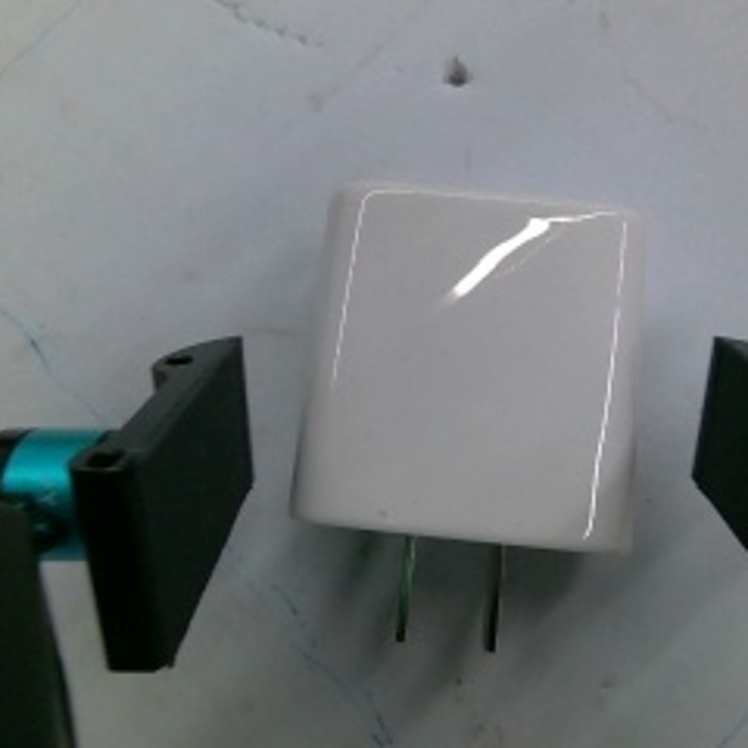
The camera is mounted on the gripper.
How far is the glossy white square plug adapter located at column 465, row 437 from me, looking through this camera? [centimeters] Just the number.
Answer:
9.3
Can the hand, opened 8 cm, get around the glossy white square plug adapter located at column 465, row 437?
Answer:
yes
